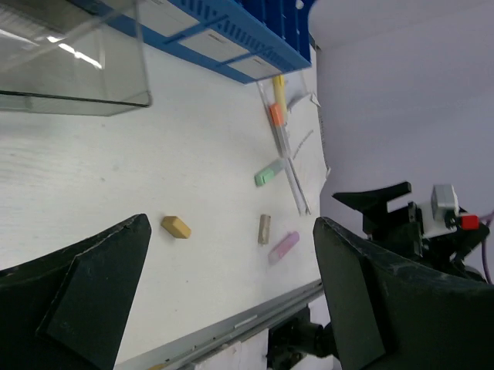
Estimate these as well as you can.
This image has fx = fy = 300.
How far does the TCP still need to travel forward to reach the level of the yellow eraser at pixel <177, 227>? Approximately 110mm
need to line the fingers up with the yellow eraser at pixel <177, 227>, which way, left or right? Left
